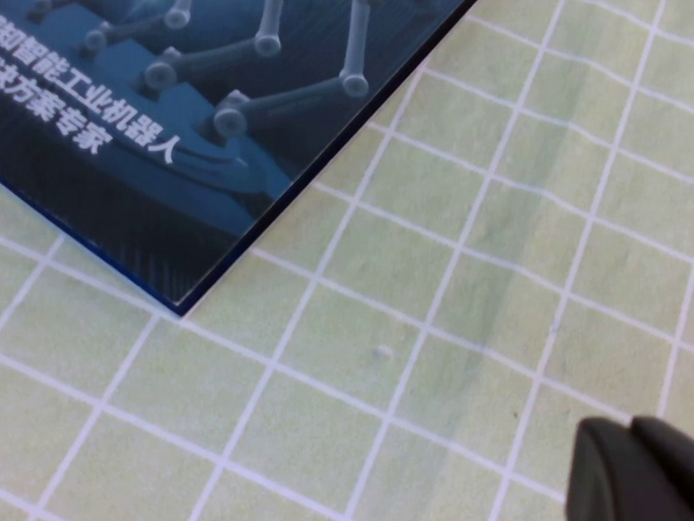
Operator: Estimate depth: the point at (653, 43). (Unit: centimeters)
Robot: Around 35.9 centimeters
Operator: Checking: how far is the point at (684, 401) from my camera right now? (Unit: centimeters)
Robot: Around 27.6 centimeters
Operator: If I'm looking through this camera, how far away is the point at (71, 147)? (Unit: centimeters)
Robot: Around 28.1 centimeters
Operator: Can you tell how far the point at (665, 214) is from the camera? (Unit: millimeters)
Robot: Around 314 millimeters
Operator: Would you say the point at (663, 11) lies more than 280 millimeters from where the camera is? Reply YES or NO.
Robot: YES
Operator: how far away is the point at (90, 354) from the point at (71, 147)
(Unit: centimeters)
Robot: Around 8.6 centimeters
